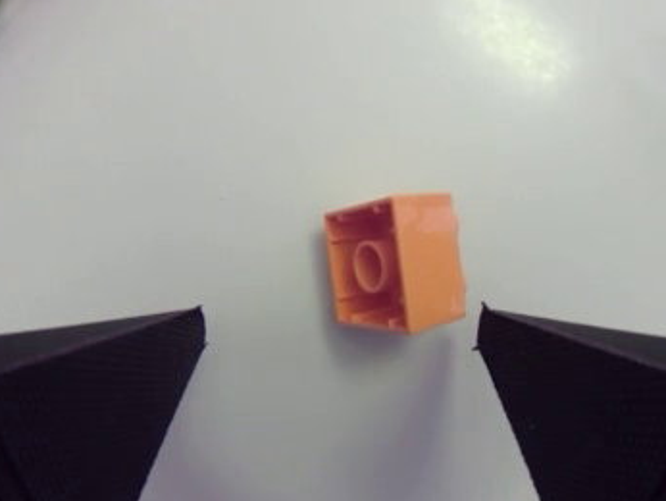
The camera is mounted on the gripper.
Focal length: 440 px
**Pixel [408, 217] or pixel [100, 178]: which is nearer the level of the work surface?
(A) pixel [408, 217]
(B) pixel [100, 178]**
(B) pixel [100, 178]

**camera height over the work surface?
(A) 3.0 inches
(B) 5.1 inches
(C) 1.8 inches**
(B) 5.1 inches

